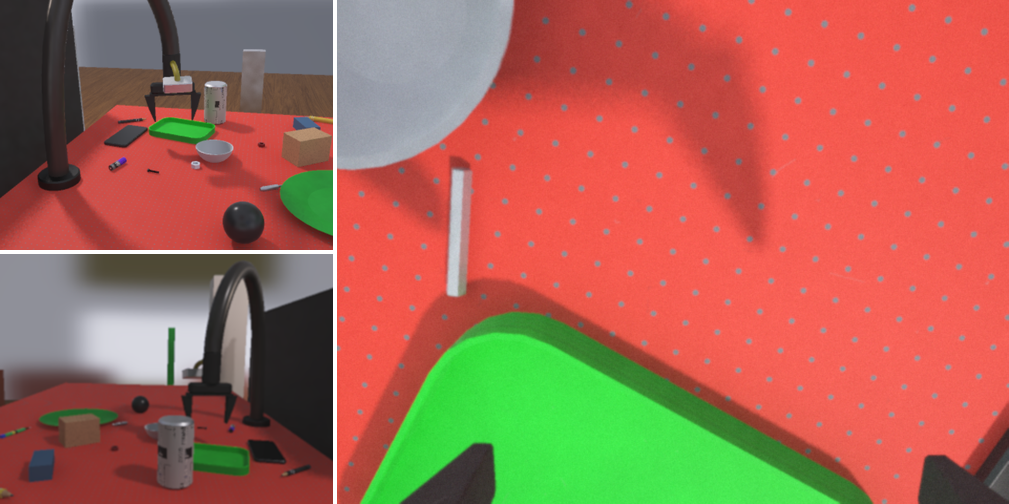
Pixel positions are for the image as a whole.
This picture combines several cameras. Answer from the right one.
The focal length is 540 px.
I'm trying to figure out if pixel (x=508, y=438) or pixel (x=942, y=102) is closer to the camera. Which? pixel (x=942, y=102)
Can you tell how far pixel (x=842, y=187) is from the camera? I need it in millimeters. about 166 mm
What's the distance between pixel (x=799, y=329) and pixel (x=508, y=438)? I need it in millimeters. about 106 mm
distance from camera to pixel (x=660, y=12)? I need it in millimeters. about 155 mm
how far away is pixel (x=660, y=12) from pixel (x=570, y=270)
I need it in millimeters. about 82 mm
